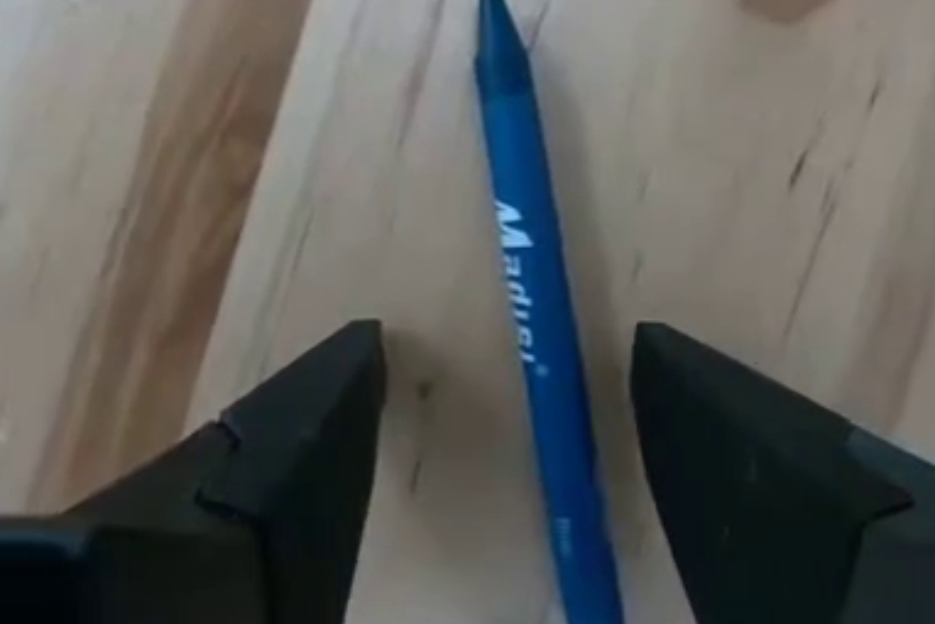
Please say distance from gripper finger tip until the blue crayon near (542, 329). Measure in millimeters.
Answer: 12
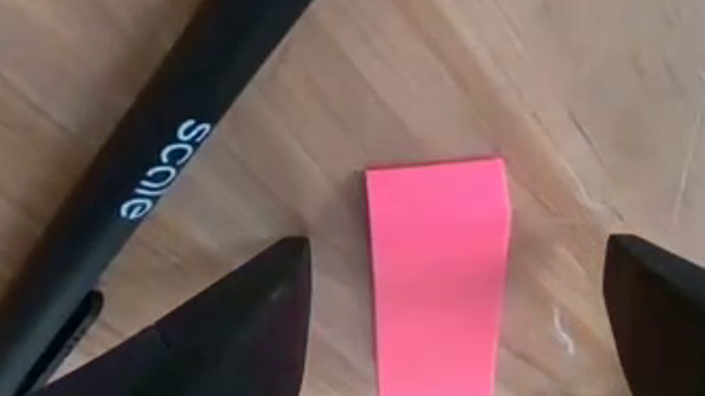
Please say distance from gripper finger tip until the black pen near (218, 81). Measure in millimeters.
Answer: 49
